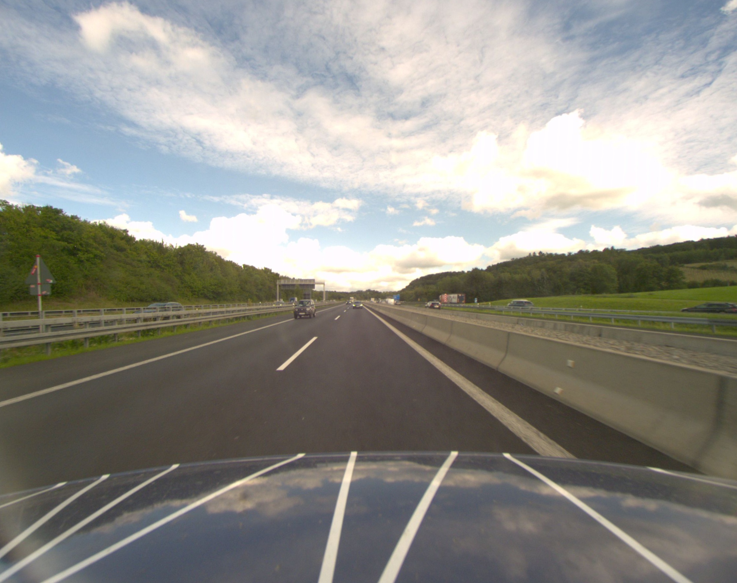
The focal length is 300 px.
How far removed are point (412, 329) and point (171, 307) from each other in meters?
15.6

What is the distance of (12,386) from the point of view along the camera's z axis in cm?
595

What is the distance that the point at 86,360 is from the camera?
8.69 meters

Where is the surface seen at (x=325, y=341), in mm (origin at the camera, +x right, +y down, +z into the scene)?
(-1811, 2042, 11981)

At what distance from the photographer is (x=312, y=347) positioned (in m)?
10.5

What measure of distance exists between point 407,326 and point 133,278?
43.2 m

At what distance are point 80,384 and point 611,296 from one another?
85.7 meters

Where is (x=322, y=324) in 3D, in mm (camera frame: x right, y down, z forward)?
(-3251, 2277, 19892)

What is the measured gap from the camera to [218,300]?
63.3 m

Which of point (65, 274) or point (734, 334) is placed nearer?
point (734, 334)

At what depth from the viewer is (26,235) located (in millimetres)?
29248

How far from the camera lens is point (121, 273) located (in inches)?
1553

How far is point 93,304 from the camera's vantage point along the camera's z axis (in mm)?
32851

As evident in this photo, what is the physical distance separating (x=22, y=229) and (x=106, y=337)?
32907 millimetres

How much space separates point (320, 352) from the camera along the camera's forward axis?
940cm

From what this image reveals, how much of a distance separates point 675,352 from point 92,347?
17059mm

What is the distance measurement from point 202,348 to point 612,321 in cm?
2997

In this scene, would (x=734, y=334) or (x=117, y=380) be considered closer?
(x=117, y=380)

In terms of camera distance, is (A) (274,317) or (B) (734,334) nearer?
(B) (734,334)

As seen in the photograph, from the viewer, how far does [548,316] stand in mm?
32460

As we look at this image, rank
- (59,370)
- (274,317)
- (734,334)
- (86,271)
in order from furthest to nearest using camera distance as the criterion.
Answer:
(86,271) > (274,317) > (734,334) > (59,370)

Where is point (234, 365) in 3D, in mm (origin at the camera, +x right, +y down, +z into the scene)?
(-3604, 1969, 7652)

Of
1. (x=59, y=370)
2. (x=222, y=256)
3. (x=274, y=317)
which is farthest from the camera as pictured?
(x=222, y=256)
